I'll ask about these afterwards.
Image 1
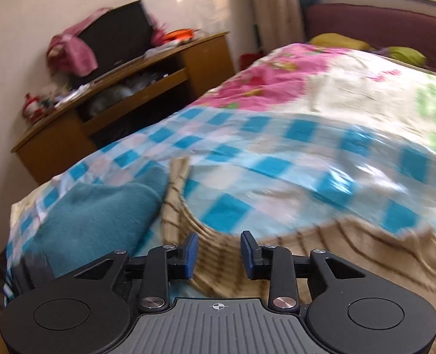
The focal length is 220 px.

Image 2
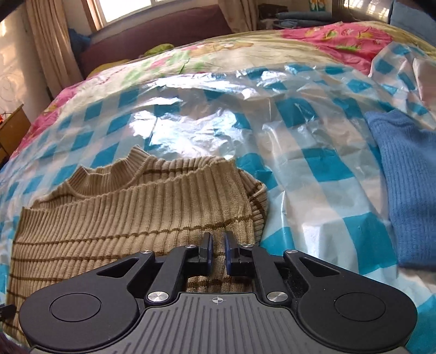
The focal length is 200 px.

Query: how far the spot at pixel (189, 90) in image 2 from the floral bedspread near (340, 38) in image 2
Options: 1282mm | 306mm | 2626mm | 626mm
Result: 626mm
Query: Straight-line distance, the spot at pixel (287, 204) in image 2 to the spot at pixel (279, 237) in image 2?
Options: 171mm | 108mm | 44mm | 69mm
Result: 44mm
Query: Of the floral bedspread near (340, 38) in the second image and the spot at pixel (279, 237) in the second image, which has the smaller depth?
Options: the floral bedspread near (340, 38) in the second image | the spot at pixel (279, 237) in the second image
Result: the spot at pixel (279, 237) in the second image
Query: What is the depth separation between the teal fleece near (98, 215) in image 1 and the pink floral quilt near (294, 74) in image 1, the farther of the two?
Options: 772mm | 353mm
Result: 353mm
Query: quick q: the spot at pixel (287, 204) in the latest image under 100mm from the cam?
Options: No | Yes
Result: No
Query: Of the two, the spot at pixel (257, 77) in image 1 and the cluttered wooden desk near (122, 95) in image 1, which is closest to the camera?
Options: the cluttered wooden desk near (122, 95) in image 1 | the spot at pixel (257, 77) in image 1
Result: the spot at pixel (257, 77) in image 1
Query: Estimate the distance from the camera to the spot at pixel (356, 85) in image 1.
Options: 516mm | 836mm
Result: 516mm
